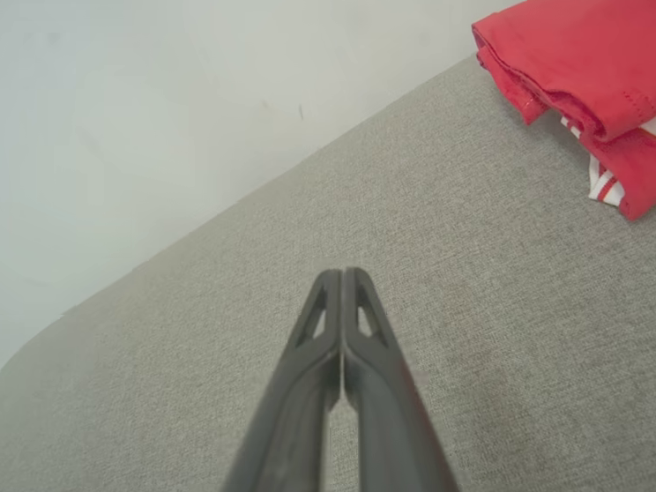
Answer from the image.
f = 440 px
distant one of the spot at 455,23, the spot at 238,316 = spot at 455,23
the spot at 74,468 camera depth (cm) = 29.8
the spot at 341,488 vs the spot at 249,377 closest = spot at 341,488
